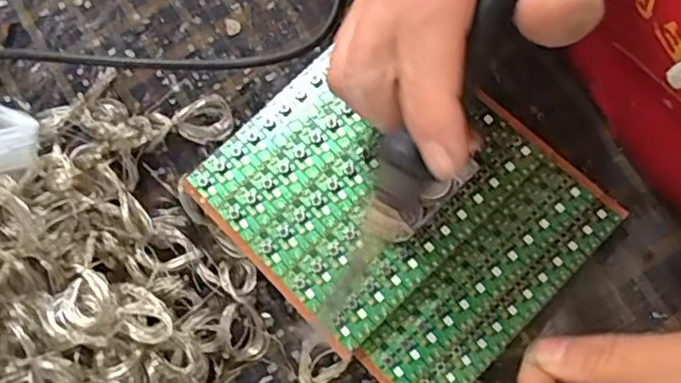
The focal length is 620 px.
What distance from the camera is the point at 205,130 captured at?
0.305m

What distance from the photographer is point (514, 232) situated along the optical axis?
0.893 ft

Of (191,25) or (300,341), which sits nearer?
(300,341)

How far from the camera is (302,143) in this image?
282mm

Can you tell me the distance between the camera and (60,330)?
24.5 centimetres

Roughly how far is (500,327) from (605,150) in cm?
10.2

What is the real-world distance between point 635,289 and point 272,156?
6.93 inches

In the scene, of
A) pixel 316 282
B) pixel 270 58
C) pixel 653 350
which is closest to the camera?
pixel 653 350

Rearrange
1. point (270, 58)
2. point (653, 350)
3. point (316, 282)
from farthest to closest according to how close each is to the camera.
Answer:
1. point (270, 58)
2. point (316, 282)
3. point (653, 350)

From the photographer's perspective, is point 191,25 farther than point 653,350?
Yes

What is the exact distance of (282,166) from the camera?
0.281m

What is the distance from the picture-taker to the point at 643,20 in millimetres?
229

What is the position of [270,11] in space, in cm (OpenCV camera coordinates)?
(-3.7, -9.4, 32.3)

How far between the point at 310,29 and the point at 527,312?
17.3cm

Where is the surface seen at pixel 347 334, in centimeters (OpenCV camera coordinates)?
(0.3, 6.0, 26.0)

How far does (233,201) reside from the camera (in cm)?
27.8

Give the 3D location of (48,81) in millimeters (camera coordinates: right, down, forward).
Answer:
(-150, -57, 319)

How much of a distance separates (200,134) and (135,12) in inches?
3.13

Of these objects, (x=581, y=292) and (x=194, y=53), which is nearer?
(x=581, y=292)

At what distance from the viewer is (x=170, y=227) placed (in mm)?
288

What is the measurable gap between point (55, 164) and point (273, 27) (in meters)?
0.126

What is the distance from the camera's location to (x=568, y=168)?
0.276 metres

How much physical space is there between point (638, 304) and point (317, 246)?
0.487ft
